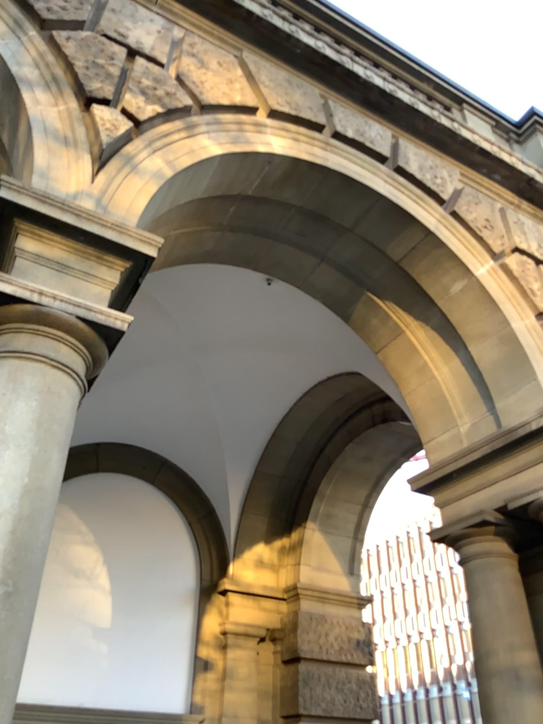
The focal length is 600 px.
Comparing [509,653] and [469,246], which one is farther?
[469,246]

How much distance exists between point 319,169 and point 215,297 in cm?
151

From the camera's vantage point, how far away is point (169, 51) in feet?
10.7

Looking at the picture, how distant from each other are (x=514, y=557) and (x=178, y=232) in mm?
2782

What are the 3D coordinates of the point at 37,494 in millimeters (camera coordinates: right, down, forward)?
(-696, 418, 1786)

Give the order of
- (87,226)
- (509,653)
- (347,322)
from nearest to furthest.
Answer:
(87,226)
(509,653)
(347,322)

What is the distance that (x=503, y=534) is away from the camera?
364 centimetres

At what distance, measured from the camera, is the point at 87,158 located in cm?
257

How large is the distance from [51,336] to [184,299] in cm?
283

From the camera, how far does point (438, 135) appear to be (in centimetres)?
432

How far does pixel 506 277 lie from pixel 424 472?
1439 mm

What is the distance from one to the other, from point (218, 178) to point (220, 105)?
40 centimetres

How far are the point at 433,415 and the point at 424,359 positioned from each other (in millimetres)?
410

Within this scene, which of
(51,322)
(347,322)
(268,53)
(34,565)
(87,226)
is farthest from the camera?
(347,322)

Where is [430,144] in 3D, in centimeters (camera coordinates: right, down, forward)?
(114, -151, 429)

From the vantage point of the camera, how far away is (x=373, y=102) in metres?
4.10

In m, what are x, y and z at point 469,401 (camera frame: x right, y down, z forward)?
(1.35, 0.32, 4.07)

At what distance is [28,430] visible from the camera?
6.10ft

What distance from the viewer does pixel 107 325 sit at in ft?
7.11

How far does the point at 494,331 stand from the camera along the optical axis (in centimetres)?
383

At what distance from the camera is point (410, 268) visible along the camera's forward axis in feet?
13.5

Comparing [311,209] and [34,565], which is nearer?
[34,565]
